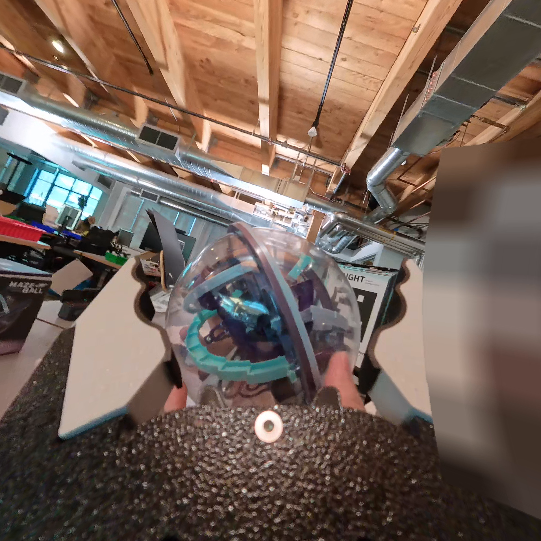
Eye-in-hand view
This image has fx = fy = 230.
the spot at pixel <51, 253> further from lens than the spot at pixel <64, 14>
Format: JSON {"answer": true}
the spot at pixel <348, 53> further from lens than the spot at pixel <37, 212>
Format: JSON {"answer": false}
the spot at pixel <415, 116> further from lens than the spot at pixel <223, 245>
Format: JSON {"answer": true}
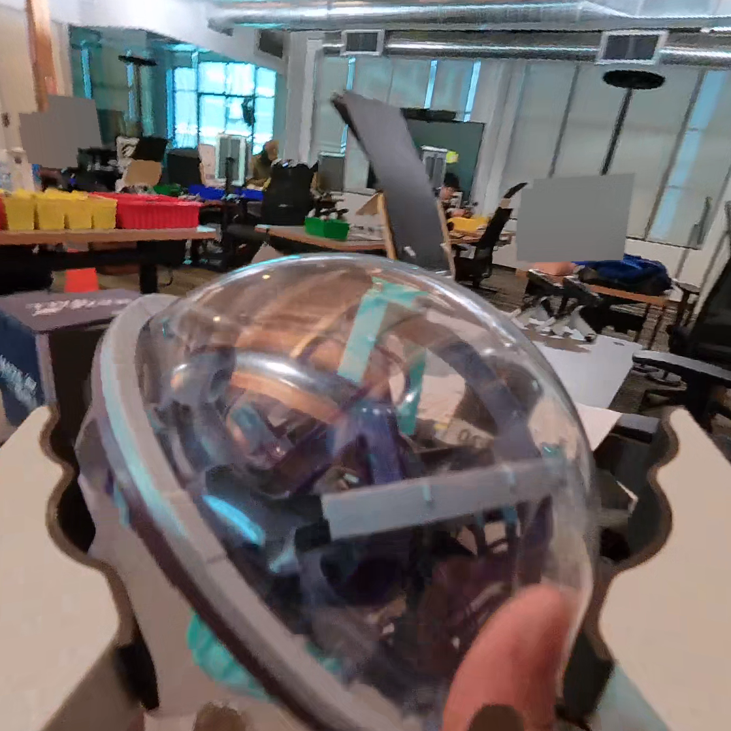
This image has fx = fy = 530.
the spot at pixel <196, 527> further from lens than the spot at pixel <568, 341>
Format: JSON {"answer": false}
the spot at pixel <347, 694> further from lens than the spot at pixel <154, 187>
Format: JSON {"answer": false}
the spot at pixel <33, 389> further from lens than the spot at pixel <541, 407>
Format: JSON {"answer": true}
